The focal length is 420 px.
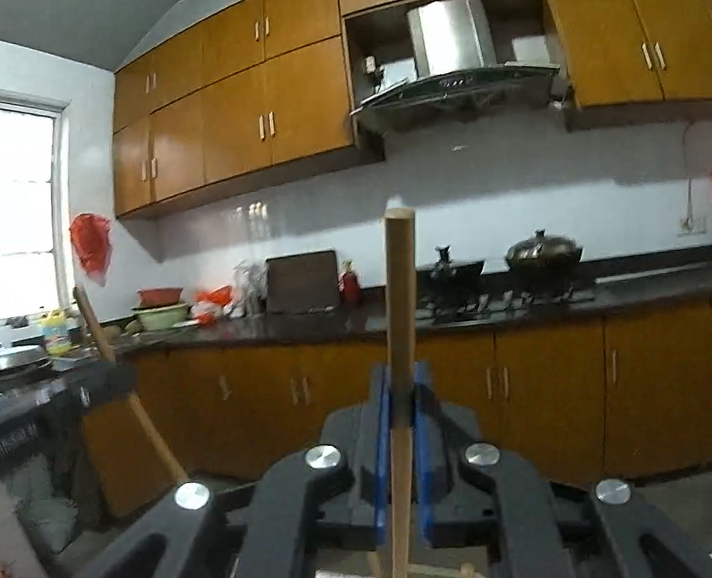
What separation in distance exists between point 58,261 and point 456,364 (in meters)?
2.20

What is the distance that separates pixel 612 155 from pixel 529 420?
1.24 m

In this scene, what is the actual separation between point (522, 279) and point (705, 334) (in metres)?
0.74

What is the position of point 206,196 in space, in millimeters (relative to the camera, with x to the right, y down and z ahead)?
(-830, -499, 2198)

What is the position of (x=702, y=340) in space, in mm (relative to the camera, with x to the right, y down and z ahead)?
(1167, 193, 1079)

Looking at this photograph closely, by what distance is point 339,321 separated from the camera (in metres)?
1.76

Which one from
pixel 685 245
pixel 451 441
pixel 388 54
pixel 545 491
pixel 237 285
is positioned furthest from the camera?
pixel 237 285

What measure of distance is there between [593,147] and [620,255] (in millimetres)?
513

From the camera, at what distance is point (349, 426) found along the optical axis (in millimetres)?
94

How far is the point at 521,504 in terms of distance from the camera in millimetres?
64

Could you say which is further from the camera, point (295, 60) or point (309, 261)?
point (309, 261)

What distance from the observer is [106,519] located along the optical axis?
4.751 ft

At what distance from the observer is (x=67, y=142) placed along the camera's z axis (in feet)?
6.35

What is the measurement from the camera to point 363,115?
164.1 centimetres

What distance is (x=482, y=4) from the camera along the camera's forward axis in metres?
1.52

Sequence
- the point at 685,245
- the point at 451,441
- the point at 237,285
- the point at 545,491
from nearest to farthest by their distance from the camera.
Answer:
the point at 545,491
the point at 451,441
the point at 685,245
the point at 237,285

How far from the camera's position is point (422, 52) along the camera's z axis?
5.198ft

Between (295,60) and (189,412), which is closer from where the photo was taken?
(295,60)

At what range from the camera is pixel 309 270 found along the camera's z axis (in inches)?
85.09

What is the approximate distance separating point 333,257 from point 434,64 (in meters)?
1.04

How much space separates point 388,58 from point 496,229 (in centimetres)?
102.3

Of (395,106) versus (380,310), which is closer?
(395,106)

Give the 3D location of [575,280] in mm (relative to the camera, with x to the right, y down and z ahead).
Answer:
(962, -32, 1687)
